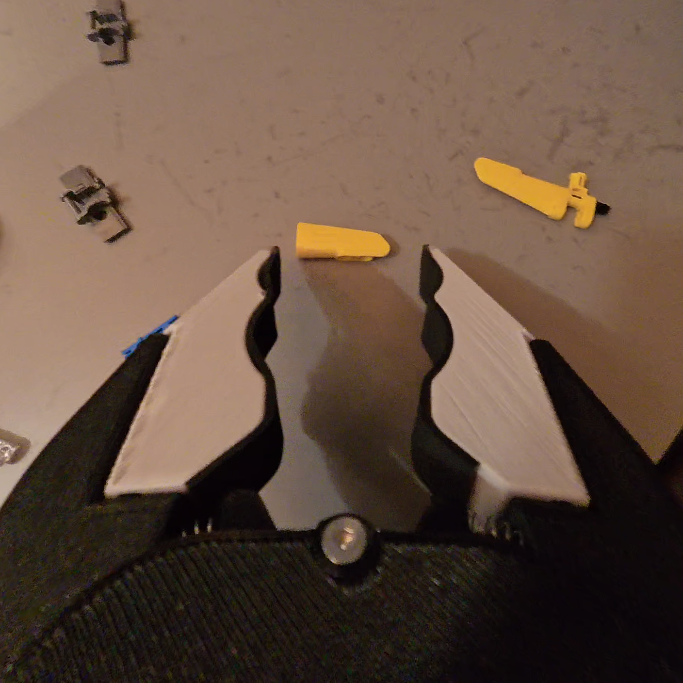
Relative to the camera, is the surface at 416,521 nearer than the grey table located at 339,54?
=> Yes.
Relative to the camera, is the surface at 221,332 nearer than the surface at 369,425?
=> Yes.
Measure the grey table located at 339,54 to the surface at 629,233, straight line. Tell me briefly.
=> I'd say 16 centimetres.
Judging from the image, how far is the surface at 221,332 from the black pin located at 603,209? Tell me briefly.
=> It's about 17 centimetres.
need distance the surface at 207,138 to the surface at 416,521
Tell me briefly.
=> Roughly 18 centimetres in a straight line.
